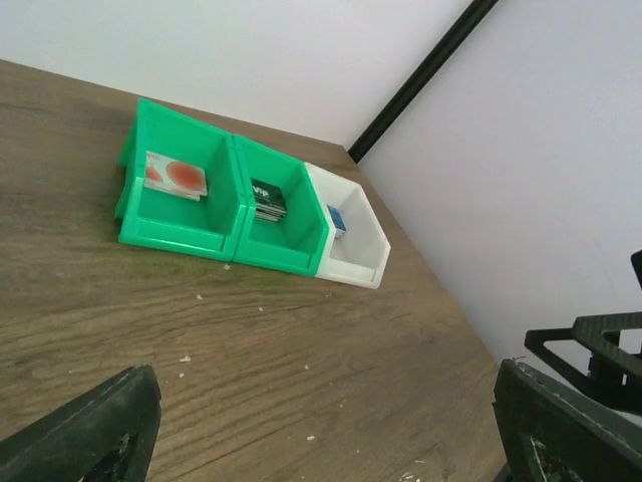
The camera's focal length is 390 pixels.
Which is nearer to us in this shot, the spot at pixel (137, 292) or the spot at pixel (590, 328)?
It's the spot at pixel (590, 328).

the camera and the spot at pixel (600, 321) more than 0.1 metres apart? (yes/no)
yes

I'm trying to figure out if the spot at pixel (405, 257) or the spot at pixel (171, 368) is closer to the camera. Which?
The spot at pixel (171, 368) is closest.

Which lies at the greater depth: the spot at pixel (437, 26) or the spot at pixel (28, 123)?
The spot at pixel (437, 26) is farther.

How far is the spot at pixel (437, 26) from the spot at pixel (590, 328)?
~0.74 metres

